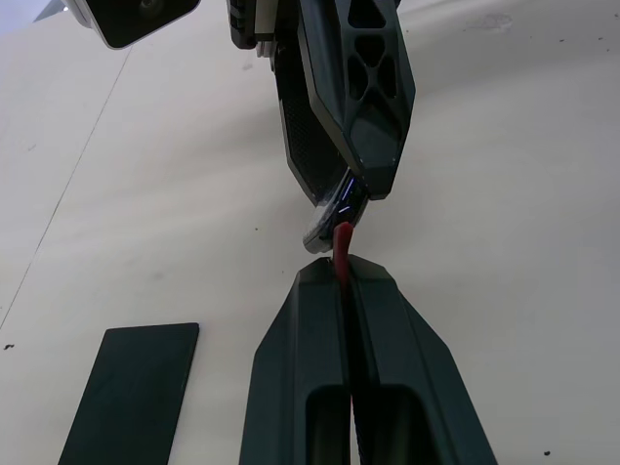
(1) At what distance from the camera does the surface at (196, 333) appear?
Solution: 18.1 cm
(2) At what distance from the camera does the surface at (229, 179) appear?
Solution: 24.1 cm
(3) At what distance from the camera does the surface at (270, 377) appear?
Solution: 6.1 cm
